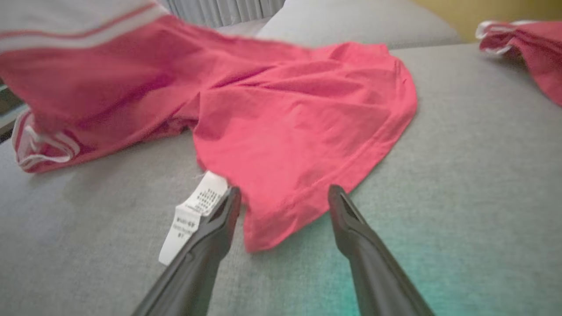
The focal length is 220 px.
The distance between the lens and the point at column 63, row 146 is 0.19m.
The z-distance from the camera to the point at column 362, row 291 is 0.07m.
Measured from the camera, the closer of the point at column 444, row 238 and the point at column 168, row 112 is the point at column 444, row 238.
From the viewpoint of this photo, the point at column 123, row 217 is 0.15m away.
